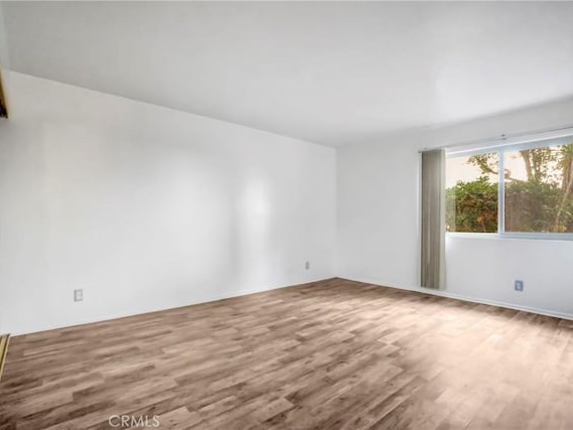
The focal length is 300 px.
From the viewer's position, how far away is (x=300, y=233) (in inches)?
201

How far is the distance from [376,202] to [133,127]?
372 cm

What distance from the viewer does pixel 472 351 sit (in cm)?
252

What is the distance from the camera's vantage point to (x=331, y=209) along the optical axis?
18.5ft

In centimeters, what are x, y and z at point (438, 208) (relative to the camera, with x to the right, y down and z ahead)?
(215, -8, 427)

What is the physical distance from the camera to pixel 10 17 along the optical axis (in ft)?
6.52

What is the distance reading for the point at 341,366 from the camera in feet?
7.34

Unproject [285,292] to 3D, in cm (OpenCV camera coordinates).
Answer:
(-2, 116, 451)

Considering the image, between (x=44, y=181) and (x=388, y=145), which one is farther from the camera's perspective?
(x=388, y=145)

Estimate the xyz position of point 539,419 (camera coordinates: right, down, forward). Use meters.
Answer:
(1.39, 1.13, 1.67)

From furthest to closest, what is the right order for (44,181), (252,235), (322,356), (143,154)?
(252,235), (143,154), (44,181), (322,356)

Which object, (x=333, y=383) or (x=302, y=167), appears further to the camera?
(x=302, y=167)

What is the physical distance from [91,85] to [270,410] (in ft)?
10.9

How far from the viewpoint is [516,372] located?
2188 millimetres

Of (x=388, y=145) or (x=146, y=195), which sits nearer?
(x=146, y=195)

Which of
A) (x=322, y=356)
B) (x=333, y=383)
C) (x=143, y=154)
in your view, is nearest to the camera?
(x=333, y=383)

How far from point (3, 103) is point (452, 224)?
5.17 metres

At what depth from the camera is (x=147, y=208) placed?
348 cm

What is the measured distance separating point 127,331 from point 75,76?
247 centimetres

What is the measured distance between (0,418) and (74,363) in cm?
62

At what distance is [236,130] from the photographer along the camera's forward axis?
4303 mm

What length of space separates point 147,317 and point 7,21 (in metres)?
2.76

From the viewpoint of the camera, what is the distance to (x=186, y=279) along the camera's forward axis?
12.4 ft
